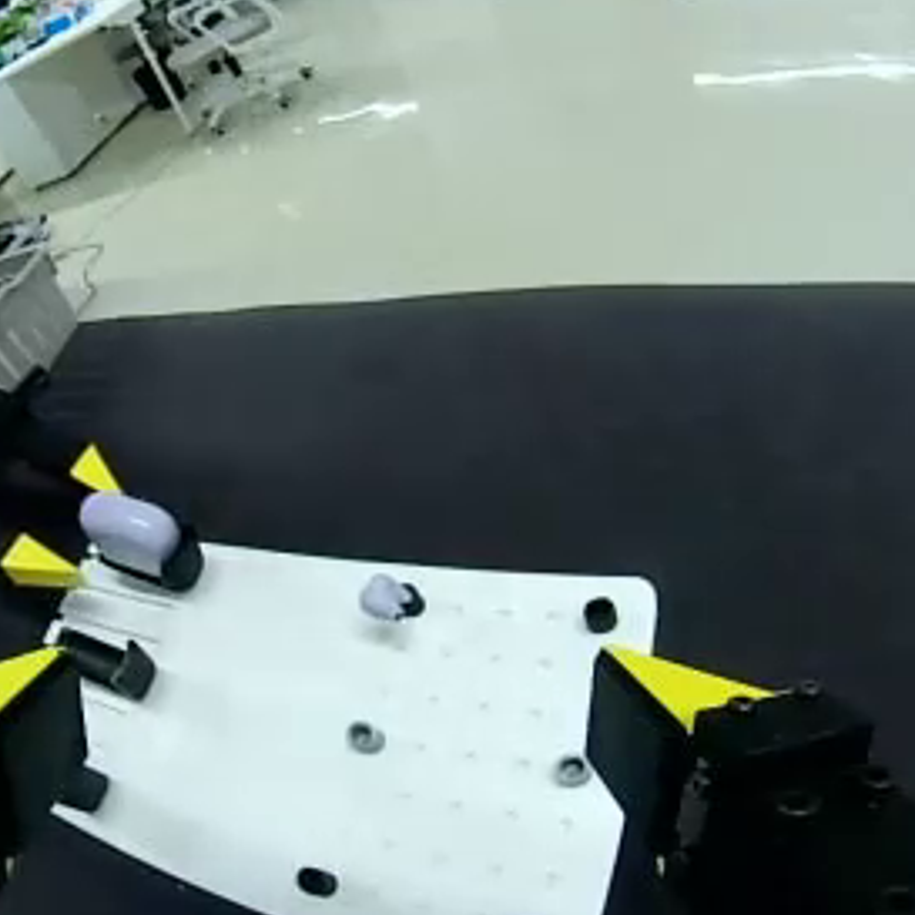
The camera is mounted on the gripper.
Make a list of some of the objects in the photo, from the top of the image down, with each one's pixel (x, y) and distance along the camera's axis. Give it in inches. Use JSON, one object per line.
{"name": "gray plastic knob", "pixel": [129, 531], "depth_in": 12.3}
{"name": "gray plastic knob", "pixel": [383, 598], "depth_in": 10.6}

